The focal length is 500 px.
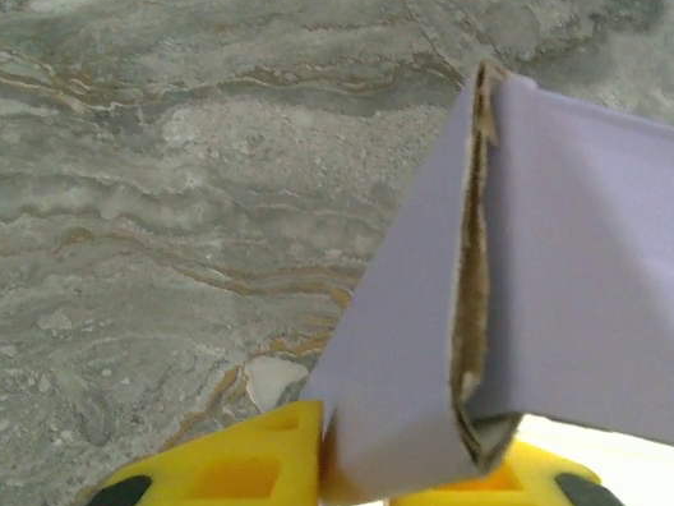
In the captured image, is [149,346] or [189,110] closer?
[149,346]

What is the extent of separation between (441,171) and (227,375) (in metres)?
0.130

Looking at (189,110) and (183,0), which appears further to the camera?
(183,0)

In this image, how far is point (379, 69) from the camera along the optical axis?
271 mm

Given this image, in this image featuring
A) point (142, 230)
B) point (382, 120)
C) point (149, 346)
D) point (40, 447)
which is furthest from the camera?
point (382, 120)

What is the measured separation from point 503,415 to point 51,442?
15.4 centimetres

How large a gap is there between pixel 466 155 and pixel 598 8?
1.256 feet

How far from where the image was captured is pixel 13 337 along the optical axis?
6.53 inches

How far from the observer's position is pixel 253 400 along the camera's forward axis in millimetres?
171

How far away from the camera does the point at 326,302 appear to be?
19.5 centimetres

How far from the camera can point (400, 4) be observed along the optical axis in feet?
1.006

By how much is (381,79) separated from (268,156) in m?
0.085

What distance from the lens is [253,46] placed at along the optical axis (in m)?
0.261

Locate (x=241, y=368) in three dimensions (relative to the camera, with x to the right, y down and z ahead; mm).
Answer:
(-33, 40, 176)

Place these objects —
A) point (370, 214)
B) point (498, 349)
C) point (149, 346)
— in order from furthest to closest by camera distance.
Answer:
point (370, 214)
point (149, 346)
point (498, 349)

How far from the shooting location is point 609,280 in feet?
0.170

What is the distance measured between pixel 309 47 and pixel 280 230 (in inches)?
4.71

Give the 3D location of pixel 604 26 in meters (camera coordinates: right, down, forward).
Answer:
(0.189, -0.160, 0.343)

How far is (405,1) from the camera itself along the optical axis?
309 millimetres

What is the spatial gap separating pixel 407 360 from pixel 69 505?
13.5 cm

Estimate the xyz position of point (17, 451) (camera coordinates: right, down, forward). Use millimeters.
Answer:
(-95, 59, 150)

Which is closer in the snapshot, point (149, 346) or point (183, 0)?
point (149, 346)

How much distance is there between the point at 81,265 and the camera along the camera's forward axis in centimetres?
18.3
